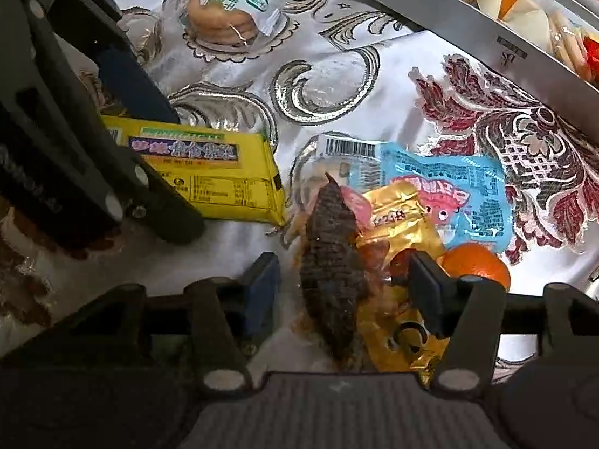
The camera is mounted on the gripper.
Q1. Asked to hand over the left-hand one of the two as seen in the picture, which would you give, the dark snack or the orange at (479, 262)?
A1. The dark snack

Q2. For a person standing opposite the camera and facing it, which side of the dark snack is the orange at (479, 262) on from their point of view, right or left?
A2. Left

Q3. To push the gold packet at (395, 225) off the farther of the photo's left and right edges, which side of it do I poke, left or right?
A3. Right

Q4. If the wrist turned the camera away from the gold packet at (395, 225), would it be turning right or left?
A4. Left

